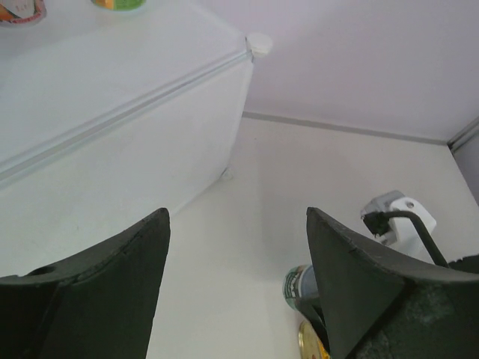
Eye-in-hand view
1. sideways move needed to align with the orange-patterned can at (17, 13)? Tell me briefly.
Just about 9.9 inches to the left.
2. What's the z-distance of the orange-patterned can at (17, 13) from the camera? Tell me briefly.
It's about 13.0 inches away.
